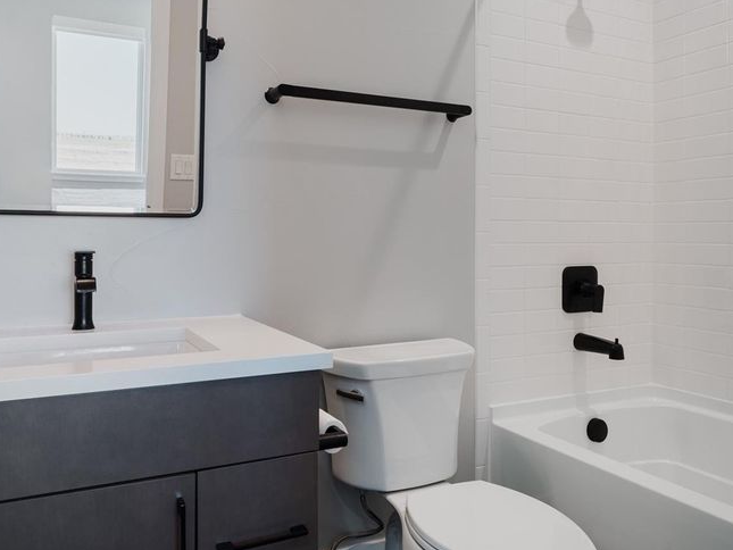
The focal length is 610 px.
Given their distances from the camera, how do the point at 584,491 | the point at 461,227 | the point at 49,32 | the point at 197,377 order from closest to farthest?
1. the point at 197,377
2. the point at 49,32
3. the point at 584,491
4. the point at 461,227

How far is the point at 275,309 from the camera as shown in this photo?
1.67 meters

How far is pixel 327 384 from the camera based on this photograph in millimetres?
1650

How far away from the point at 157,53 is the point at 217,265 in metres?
0.54

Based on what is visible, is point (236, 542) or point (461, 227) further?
point (461, 227)

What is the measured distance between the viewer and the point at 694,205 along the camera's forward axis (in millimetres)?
2203

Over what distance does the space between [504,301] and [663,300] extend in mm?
700

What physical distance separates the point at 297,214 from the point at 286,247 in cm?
10

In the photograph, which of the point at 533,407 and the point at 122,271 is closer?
the point at 122,271

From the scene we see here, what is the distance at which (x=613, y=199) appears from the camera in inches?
89.5

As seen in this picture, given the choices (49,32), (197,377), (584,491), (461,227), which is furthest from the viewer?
(461,227)

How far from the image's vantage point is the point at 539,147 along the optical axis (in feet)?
6.91

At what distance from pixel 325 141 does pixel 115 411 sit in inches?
40.3

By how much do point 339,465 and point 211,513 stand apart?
0.64m

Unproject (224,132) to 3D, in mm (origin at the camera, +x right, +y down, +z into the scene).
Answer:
(-375, -375, 1587)

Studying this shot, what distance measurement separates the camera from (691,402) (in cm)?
218

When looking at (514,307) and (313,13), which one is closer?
(313,13)

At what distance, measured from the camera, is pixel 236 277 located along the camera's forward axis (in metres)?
1.61

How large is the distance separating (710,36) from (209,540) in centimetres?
222

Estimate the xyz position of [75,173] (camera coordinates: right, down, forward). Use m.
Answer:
(-0.69, -0.24, 1.41)

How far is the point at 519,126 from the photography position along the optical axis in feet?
6.78

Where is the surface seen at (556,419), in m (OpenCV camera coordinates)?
(0.64, 0.49, 2.06)

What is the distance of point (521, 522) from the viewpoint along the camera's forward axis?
4.38ft
